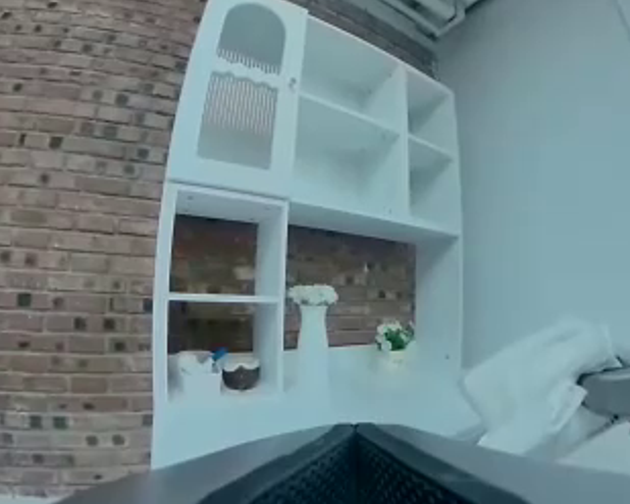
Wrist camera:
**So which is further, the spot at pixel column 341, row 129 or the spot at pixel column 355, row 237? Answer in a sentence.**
Between the spot at pixel column 341, row 129 and the spot at pixel column 355, row 237, the one lying at greater depth is the spot at pixel column 355, row 237.

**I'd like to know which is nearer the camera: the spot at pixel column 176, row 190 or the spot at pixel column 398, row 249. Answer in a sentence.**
Of the two, the spot at pixel column 176, row 190 and the spot at pixel column 398, row 249, the one nearest the camera is the spot at pixel column 176, row 190.

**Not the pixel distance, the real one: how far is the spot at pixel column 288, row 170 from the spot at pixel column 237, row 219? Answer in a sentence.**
As the crow flies, the spot at pixel column 288, row 170 to the spot at pixel column 237, row 219 is 9.7 inches.

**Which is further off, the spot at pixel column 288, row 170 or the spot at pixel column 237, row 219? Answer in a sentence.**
Ranking the spot at pixel column 288, row 170 and the spot at pixel column 237, row 219 by depth, the farther comes out as the spot at pixel column 237, row 219.

